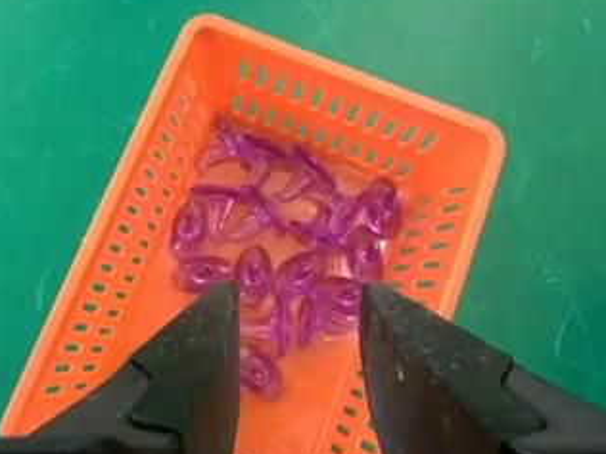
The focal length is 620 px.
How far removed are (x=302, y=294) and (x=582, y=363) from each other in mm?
115

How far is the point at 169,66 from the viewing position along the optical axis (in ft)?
0.647

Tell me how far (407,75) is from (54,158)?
6.03 inches

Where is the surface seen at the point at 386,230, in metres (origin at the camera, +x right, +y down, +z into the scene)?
(0.033, 0.001, 0.253)

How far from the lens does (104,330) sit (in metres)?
0.221

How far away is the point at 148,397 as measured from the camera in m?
0.065

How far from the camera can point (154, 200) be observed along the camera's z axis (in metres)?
0.222

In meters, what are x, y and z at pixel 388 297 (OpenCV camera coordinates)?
(0.013, 0.011, 0.101)

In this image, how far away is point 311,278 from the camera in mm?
244

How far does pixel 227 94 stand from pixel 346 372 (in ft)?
0.381

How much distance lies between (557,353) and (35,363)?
0.197 meters

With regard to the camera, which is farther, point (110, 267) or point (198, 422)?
point (110, 267)

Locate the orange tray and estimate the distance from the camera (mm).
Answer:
[144,215], 219 mm

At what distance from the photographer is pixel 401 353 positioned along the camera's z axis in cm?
8.5

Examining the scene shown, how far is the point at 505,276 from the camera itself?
261 mm

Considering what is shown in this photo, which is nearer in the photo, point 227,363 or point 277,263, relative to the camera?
point 227,363

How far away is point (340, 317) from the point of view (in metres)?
0.245

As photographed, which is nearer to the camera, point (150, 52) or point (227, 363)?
point (227, 363)
